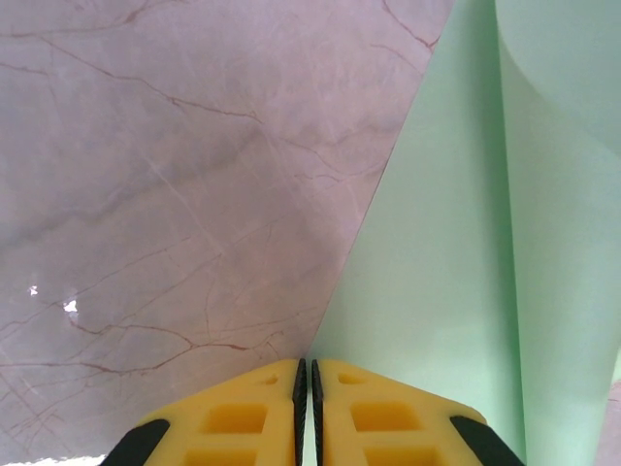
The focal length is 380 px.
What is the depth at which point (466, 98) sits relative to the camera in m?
0.082

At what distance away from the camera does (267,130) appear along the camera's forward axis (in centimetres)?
7.4

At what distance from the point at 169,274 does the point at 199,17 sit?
0.048 m

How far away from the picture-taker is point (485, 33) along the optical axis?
79 millimetres

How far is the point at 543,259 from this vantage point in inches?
4.00

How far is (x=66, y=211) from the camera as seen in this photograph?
69 mm

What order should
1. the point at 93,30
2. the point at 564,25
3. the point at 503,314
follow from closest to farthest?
the point at 93,30 < the point at 564,25 < the point at 503,314

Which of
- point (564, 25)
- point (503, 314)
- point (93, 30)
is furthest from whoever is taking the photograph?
point (503, 314)

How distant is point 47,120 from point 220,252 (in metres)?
0.038

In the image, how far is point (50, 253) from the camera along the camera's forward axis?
0.231 feet

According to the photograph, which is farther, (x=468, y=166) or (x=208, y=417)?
(x=468, y=166)

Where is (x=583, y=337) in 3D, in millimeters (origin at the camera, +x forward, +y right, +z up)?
(116, 86, -32)

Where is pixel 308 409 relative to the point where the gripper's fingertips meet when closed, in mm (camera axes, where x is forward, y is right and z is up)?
(3, 0, -9)

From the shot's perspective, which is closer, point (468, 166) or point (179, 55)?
point (179, 55)

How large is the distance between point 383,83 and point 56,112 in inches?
2.37

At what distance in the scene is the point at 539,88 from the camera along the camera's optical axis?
8.6 centimetres

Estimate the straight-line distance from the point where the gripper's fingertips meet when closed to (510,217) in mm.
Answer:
64

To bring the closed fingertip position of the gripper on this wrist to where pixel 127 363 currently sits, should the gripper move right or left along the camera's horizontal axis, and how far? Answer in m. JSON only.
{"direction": "left", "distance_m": 0.039}

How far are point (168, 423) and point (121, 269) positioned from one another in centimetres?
3.1

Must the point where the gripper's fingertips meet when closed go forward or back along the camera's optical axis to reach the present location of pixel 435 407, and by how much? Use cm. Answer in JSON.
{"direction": "back", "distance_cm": 2.7}

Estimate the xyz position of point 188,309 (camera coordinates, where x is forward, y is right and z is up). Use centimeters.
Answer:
(8.0, -2.5, -1.6)

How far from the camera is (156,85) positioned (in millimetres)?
67

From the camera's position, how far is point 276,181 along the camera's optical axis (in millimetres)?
77

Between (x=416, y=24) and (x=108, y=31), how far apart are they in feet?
0.186

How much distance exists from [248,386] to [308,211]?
0.122 feet

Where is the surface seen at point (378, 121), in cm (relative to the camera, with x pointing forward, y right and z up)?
(7.9, 1.5, 2.3)

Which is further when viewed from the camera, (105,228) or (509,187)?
(509,187)
